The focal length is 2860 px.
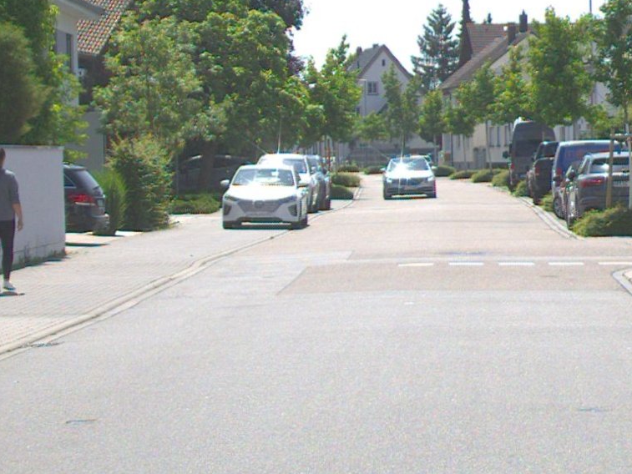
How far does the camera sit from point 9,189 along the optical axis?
35.0 metres

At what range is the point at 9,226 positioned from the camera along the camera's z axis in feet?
115

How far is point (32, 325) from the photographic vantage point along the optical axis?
2913cm

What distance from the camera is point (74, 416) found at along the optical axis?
18355mm

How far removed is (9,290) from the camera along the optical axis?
118ft
